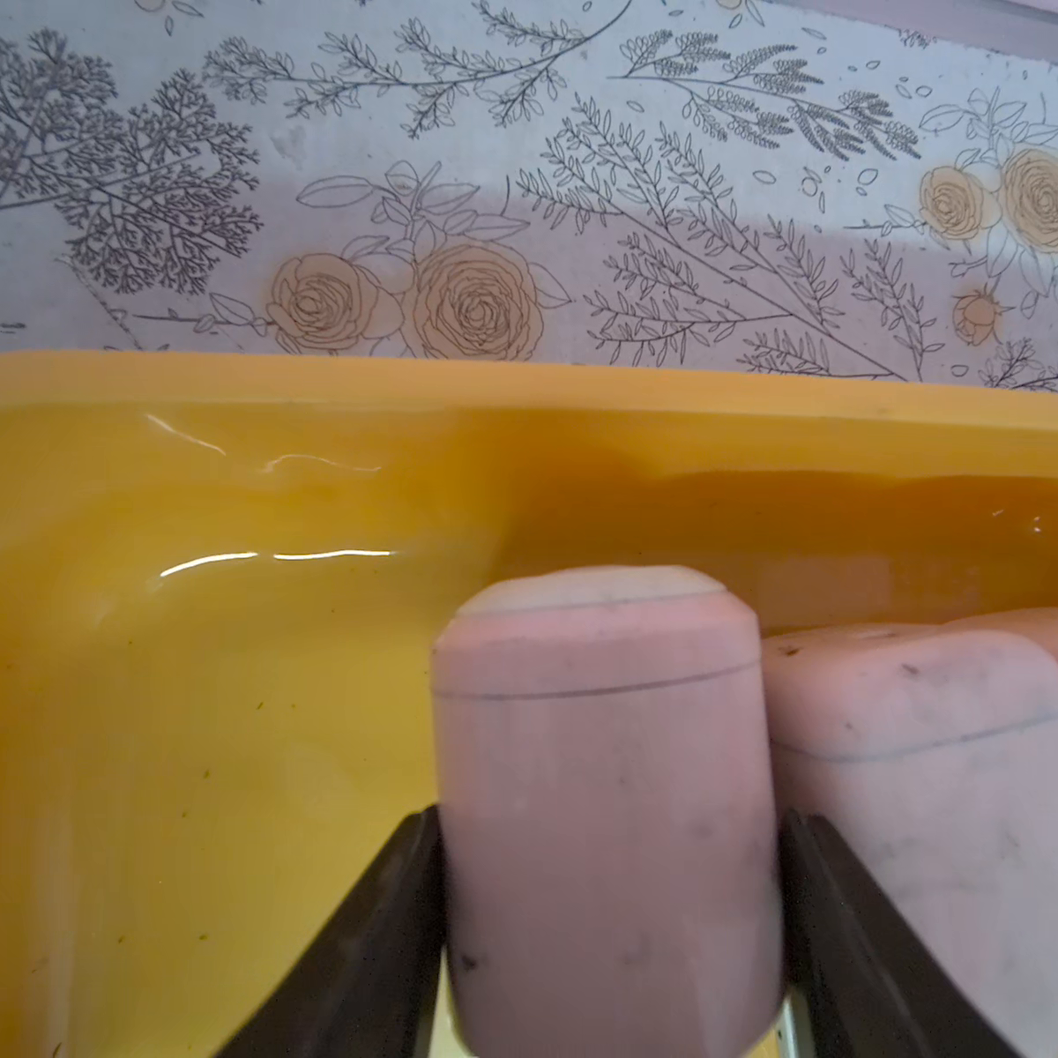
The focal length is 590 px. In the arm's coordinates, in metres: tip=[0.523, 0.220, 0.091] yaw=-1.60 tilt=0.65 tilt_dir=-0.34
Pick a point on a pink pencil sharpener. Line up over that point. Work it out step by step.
Pink pencil sharpener: pixel (602, 698)
Going straight down, the gripper lands at: (606, 857)
Gap right in the image ≈ -0.006 m
Gap up in the image ≈ 0.025 m
Image right, in the arm's axes = (cos(yaw), sin(yaw)) = (cos(-1.60), sin(-1.60)) = (-0.029, -1.000)
Image up, in the arm's axes = (-sin(yaw), cos(yaw)) = (1.000, -0.029)
Move = gap right * image right + gap up * image up = -0.006 * (-0.029, -1.000) + 0.025 * (1.000, -0.029) = (0.025, 0.005) m
Target = tip + move = (0.523, 0.220) + (0.025, 0.005) = (0.548, 0.225) m
Length of the move = sqrt(0.025^2 + 0.005^2) = 0.025 m
Lined up before moving (within 0.02 m)? 0.025 >= 0.02, so no
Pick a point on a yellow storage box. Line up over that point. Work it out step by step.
Yellow storage box: pixel (408, 386)
Going straight down, the gripper lands at: (606, 857)
Gap right in the image ≈ -0.034 m
Gap up in the image ≈ 0.069 m
Image right, in the arm's axes = (cos(yaw), sin(yaw)) = (cos(-1.60), sin(-1.60)) = (-0.029, -1.000)
Image up, in the arm's axes = (-sin(yaw), cos(yaw)) = (1.000, -0.029)
Move = gap right * image right + gap up * image up = -0.034 * (-0.029, -1.000) + 0.069 * (1.000, -0.029) = (0.070, 0.032) m
Target = tip + move = (0.523, 0.220) + (0.070, 0.032) = (0.593, 0.252) m
Length of the move = sqrt(0.070^2 + 0.032^2) = 0.077 m
Lined up before moving (within 0.02 m)? 0.077 >= 0.02, so no
